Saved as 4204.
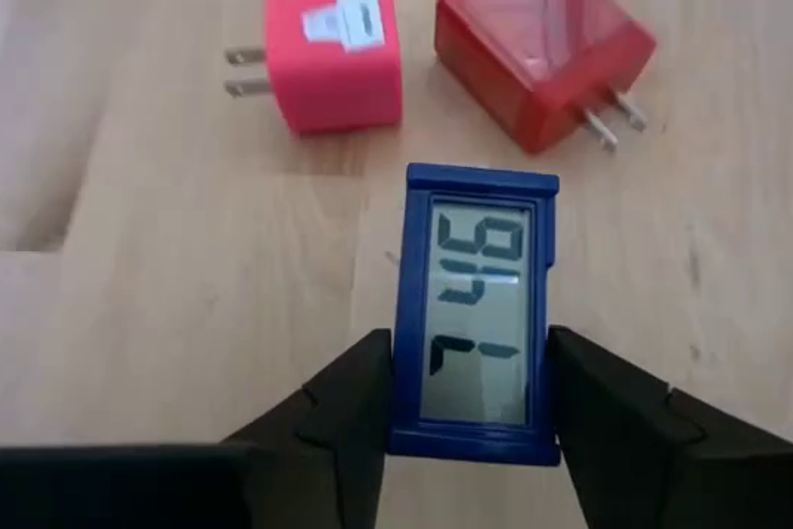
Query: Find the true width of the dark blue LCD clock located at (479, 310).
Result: 3.1 centimeters.
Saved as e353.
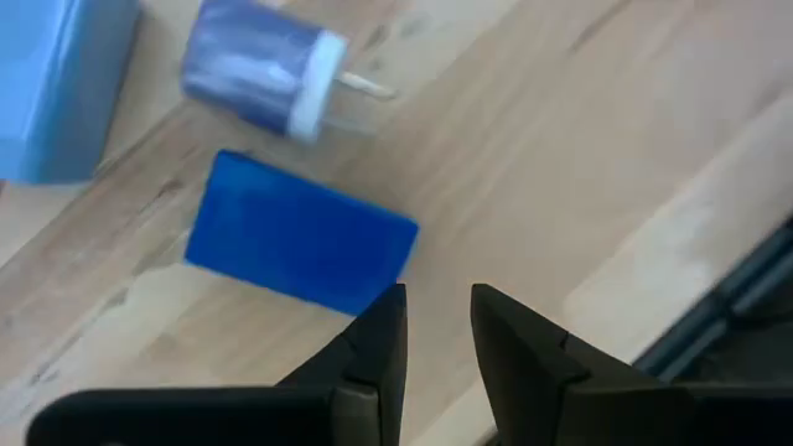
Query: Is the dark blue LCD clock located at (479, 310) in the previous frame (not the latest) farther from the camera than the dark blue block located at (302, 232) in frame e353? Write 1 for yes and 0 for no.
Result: 0
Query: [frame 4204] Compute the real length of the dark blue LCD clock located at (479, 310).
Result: 6.1 centimeters.
